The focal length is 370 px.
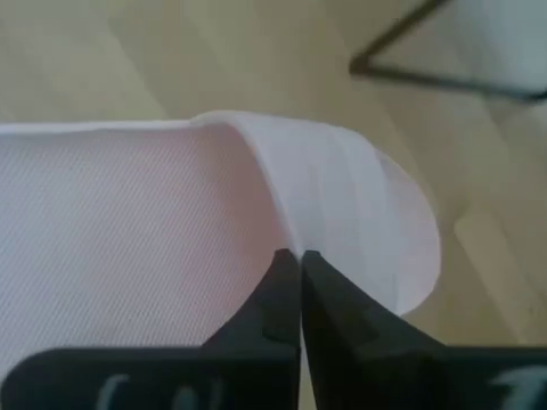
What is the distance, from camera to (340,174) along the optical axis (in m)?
0.139

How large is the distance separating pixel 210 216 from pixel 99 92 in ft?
0.401

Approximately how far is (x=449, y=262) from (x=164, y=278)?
0.241 meters

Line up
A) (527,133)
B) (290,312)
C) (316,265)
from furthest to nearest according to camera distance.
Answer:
1. (527,133)
2. (316,265)
3. (290,312)

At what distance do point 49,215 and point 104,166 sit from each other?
24 millimetres

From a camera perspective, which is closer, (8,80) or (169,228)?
(169,228)

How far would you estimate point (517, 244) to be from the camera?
325 mm

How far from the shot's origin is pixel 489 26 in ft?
1.069

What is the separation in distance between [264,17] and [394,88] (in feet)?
0.368

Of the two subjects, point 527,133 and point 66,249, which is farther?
point 527,133

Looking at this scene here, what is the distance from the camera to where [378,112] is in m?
0.280

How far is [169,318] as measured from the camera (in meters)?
0.141

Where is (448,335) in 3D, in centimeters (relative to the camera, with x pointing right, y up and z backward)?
(13.8, -10.3, -29.3)

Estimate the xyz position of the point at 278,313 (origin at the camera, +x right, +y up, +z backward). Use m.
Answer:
(0.001, -0.019, -0.066)

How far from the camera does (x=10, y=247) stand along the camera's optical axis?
118 mm

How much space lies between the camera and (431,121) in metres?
0.297

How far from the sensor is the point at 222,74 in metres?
0.237
